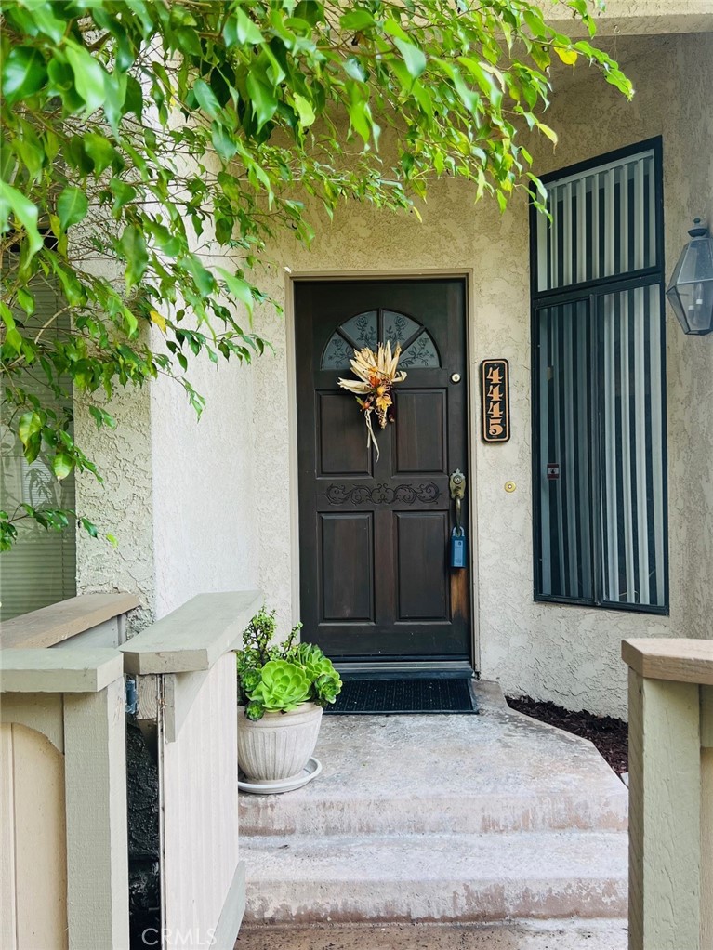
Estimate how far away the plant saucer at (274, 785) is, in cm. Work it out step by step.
Opposite edges: (237, 787), (321, 770)
Real size ≈ 27.8 cm
Size in pixels = sqrt((321 - 237)^2 + (787 - 770)^2) = 86 px
Focal length ≈ 710 px
Distance = focal length * real size / size in pixels = 710 * 27.8 / 86 = 229.5 cm
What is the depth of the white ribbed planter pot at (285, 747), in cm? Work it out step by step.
Opposite edges: (237, 740), (317, 740)
Real size ≈ 25.7 cm
Size in pixels = 317 - 237 = 80 px
Distance = focal length * real size / size in pixels = 710 * 25.7 / 80 = 228.1 cm
